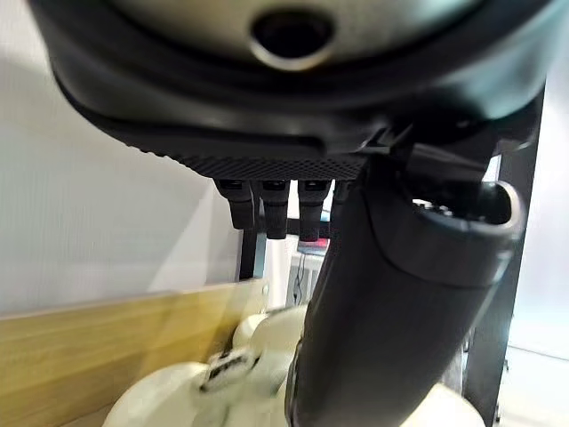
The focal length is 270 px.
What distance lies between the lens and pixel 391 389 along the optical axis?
0.247 ft

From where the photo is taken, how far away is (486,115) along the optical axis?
5.3cm

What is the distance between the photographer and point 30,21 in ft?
0.53

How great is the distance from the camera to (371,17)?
4.1cm

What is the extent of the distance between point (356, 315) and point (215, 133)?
0.05 m

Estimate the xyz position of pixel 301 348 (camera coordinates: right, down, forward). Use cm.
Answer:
(0.1, 3.9, 8.5)

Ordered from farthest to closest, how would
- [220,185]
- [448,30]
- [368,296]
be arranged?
[220,185], [368,296], [448,30]

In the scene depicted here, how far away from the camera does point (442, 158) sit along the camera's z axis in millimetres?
54

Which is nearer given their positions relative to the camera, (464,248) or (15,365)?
(464,248)

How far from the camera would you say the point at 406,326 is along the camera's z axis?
0.06 meters

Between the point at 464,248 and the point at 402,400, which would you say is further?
the point at 402,400

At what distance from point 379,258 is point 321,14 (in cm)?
4.5

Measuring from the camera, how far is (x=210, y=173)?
0.276 ft

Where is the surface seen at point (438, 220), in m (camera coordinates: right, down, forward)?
(0.028, -0.001, 0.054)

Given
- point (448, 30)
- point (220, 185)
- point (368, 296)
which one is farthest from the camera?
point (220, 185)

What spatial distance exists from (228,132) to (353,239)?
3.7 cm

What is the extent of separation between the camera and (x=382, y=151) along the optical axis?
6.0 cm

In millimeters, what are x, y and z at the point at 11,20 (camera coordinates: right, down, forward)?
(-168, -119, 152)

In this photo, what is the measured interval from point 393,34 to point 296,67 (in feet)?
0.05

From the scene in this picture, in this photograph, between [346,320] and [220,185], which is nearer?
[346,320]

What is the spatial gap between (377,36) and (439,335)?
0.209ft

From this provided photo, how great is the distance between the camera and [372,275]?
0.199ft

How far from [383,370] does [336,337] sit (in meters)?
0.02
